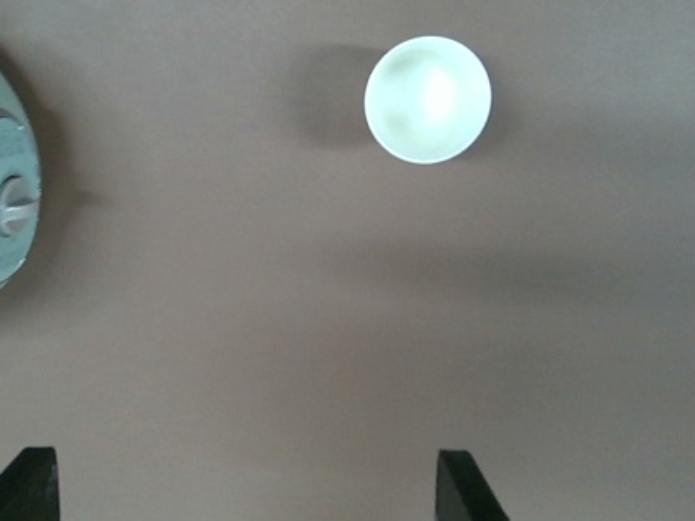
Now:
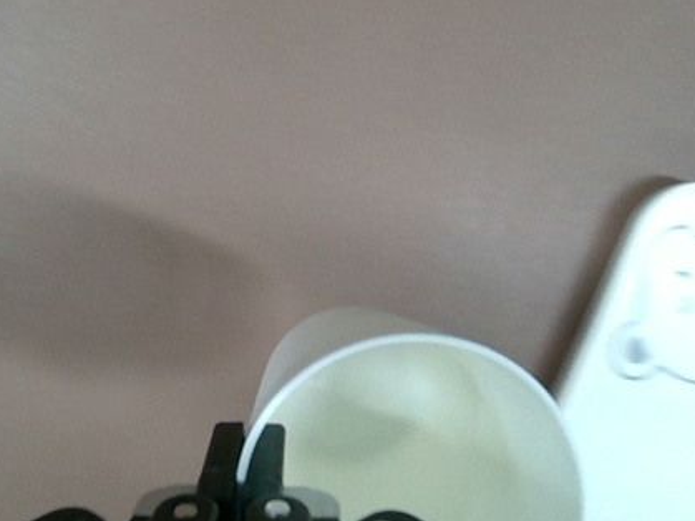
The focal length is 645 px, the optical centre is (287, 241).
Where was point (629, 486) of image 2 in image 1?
out of view
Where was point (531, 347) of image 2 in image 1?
out of view
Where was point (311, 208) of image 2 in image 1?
[673, 25]
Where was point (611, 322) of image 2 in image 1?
out of view
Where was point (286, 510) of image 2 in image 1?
on the gripper
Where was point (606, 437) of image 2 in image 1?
out of view
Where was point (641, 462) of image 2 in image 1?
out of view
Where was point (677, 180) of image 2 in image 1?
out of view
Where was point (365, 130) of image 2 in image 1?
out of view
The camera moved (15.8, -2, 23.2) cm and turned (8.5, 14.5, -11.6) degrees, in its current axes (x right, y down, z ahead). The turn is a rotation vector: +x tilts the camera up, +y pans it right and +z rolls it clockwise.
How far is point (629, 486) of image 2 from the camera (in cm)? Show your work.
Same point in image 1: out of view, so can't triangulate
Depth ≈ 33.2 cm
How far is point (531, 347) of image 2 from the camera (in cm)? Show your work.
Same point in image 1: out of view, so can't triangulate
Depth ≈ 32.0 cm
